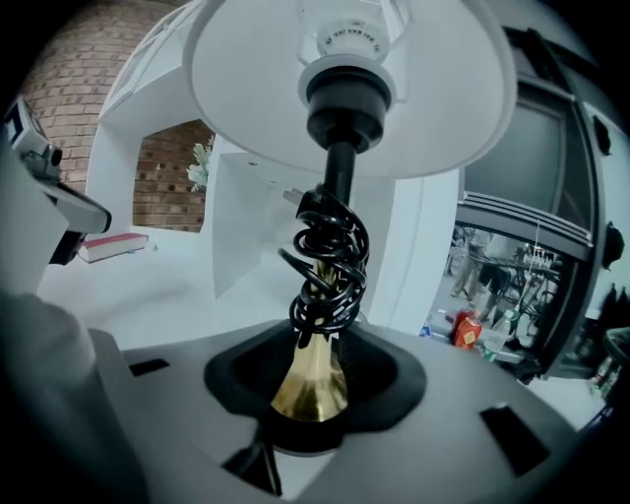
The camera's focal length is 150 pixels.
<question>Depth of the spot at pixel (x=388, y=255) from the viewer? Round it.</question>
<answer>about 0.20 metres</answer>
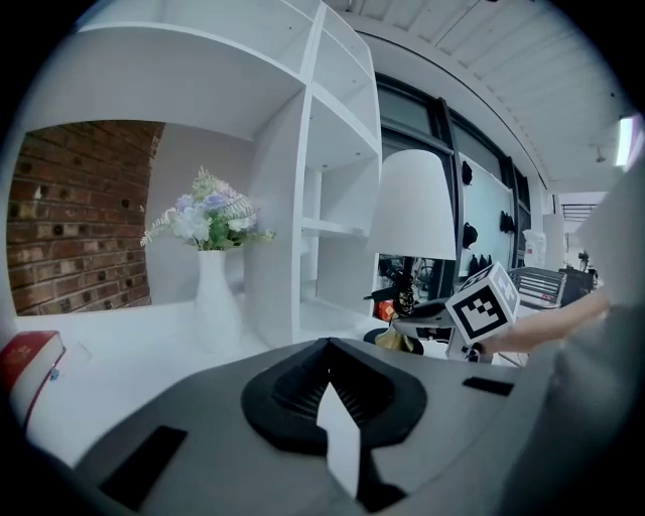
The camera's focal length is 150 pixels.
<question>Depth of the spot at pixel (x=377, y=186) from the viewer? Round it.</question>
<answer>about 0.38 metres</answer>
